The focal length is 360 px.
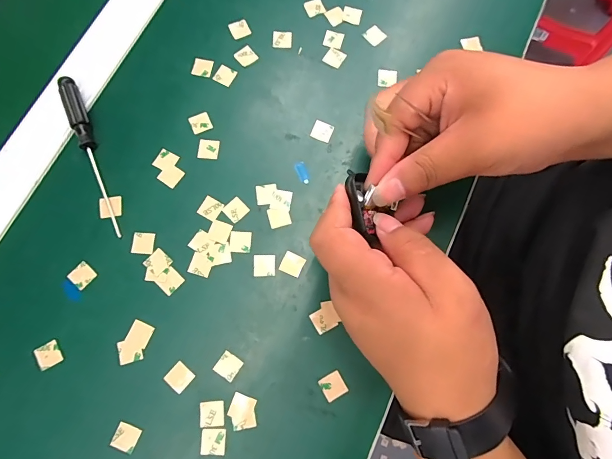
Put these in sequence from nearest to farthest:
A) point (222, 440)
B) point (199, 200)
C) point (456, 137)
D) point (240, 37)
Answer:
1. point (456, 137)
2. point (222, 440)
3. point (199, 200)
4. point (240, 37)

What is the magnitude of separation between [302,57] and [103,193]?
0.191 meters

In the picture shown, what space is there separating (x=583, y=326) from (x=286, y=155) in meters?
0.222

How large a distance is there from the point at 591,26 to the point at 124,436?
1632 millimetres

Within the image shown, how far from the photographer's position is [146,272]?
258 millimetres

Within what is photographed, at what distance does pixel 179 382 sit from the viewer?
0.795ft

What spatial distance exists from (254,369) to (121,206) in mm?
154

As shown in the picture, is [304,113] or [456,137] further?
[304,113]

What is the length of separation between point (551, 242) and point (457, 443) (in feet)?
0.603

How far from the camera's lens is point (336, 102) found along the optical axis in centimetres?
29.2

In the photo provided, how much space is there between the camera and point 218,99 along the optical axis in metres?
0.291

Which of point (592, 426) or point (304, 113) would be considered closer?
point (592, 426)

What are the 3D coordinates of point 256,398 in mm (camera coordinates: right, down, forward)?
(-33, 112, 241)

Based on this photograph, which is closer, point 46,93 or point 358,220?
point 358,220

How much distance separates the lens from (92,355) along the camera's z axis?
24.6 cm

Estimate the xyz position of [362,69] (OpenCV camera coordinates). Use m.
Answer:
(0.047, -0.132, 0.300)

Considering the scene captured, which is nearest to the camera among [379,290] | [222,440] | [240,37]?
[379,290]

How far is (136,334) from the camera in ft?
0.817

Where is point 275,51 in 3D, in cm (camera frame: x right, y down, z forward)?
(-2.6, -14.9, 30.3)

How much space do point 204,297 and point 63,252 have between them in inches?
4.21

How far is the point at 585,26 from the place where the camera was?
3.923 feet

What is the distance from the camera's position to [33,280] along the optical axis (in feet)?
0.837

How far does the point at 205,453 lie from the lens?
0.761 ft
